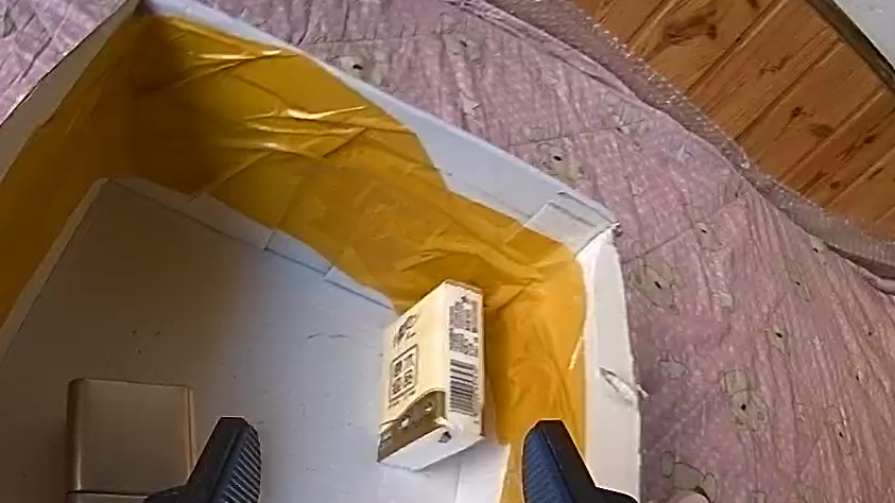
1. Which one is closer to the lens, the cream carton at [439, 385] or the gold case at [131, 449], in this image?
gold case
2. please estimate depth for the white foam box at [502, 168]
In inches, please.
10.4
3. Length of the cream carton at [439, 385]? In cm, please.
8.2
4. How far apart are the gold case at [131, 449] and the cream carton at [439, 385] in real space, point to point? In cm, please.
12.8
